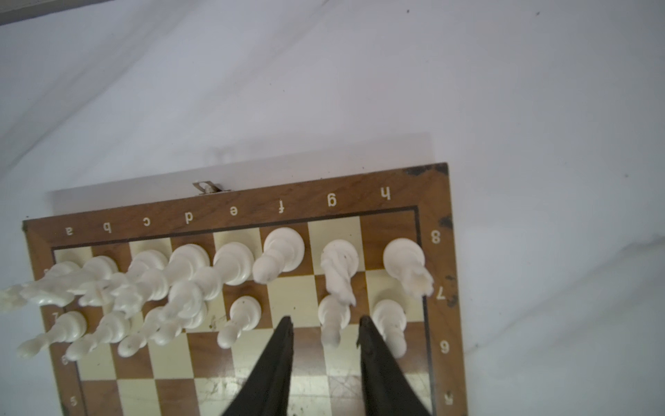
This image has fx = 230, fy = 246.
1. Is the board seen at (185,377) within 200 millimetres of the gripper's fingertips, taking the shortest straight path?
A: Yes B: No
A
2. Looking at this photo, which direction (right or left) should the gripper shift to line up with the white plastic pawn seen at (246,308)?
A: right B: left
B
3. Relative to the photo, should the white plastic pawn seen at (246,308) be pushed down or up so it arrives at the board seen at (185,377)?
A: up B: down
B
